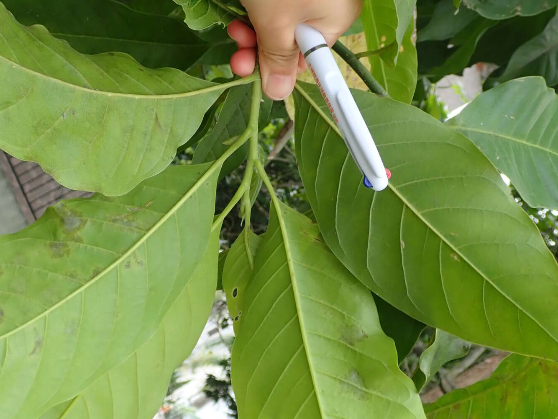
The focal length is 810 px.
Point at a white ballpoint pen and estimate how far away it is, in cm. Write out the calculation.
Position in the image: (341, 107)
Opposite edges: (300, 22), (382, 187)
Apparent span = √((382 − 300)² + (187 − 22)²) = 184 px
Actual span ≈ 9.6 cm
Distance from the camera = focal length × actual span ÷ apparent span = 810 × 9.6 ÷ 184 = 42.3 cm
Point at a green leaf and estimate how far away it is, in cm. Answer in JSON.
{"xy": [69, 98], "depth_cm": 38.3}
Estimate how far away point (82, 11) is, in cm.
49.0
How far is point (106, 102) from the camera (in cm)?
39.7
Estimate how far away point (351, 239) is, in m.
0.469
